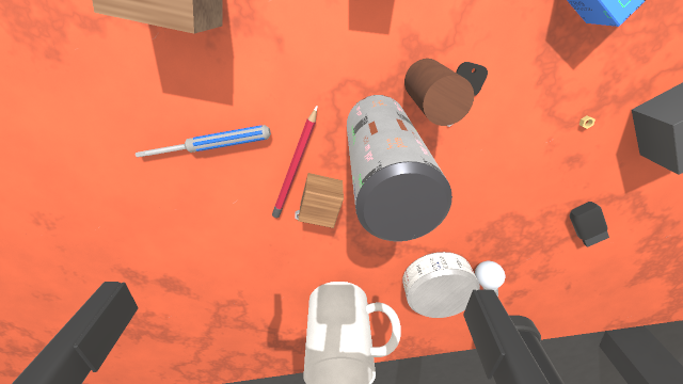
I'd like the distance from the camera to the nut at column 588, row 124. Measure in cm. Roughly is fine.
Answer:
28 centimeters
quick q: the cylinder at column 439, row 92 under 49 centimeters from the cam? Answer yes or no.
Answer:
yes
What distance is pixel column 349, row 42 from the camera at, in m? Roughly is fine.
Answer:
0.24 meters
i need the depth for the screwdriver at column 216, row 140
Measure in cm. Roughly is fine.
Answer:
27 centimeters
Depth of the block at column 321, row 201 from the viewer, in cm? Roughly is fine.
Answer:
28 centimeters
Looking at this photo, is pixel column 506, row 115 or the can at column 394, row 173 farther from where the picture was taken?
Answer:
pixel column 506, row 115
